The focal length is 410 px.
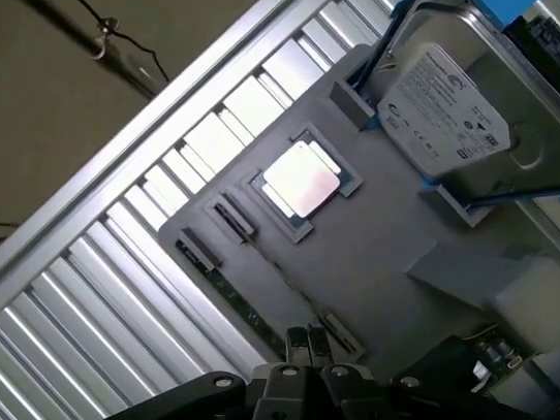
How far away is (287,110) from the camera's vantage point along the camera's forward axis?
0.971 ft

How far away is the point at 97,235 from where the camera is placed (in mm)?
305

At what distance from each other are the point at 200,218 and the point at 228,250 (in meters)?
0.031

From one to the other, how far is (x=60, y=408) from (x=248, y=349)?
6.03 inches

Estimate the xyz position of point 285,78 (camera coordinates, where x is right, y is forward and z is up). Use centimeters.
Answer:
(0.4, 30.3, 9.6)

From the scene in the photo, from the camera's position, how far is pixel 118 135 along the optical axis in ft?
1.000

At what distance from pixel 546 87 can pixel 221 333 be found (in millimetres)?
247

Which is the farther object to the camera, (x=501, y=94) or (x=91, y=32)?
(x=91, y=32)

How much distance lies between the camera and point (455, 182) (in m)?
0.253

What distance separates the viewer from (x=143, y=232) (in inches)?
11.97

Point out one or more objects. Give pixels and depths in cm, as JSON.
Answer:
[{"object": "tray", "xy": [389, 243], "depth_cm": 29.0}, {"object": "ram", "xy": [243, 302], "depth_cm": 28.5}]

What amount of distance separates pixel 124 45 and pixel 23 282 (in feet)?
1.211

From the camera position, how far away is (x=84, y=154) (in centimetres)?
116.2

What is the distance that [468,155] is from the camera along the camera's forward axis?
0.215 m

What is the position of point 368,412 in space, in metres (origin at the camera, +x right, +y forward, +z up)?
(0.019, 0.085, -0.044)

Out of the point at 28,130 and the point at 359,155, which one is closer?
the point at 359,155

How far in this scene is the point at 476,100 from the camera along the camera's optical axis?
176 millimetres
